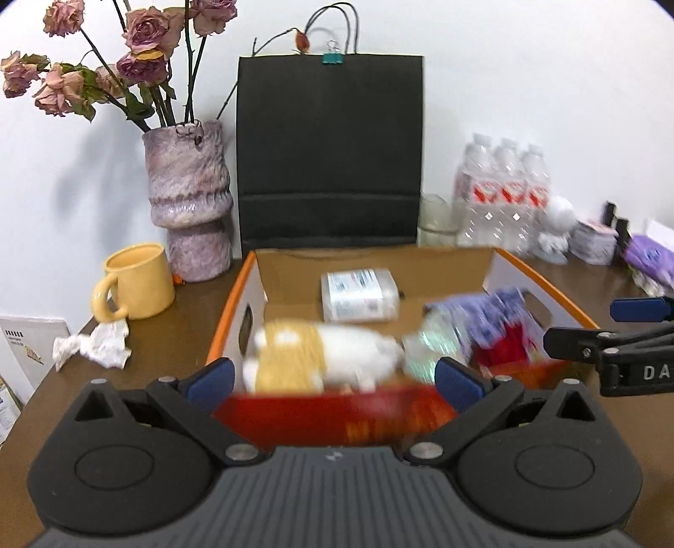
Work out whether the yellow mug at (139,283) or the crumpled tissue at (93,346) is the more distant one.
The yellow mug is the more distant one.
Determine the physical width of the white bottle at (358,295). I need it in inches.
Approximately 3.3 inches.
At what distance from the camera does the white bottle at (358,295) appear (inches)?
Somewhere near 13.2 inches.
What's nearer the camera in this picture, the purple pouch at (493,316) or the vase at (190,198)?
Going with the purple pouch.
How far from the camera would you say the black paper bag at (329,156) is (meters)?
Close to 0.394 meters.
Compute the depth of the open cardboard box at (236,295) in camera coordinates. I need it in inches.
10.8 inches from the camera.
